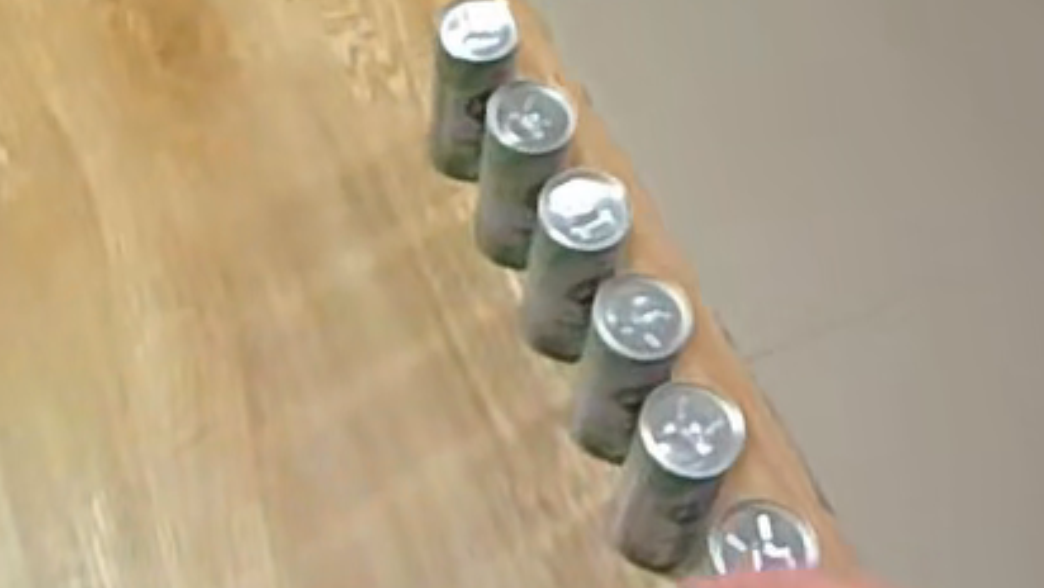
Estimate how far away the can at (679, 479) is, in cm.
78.2
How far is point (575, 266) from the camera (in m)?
0.831
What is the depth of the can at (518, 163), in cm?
89.0
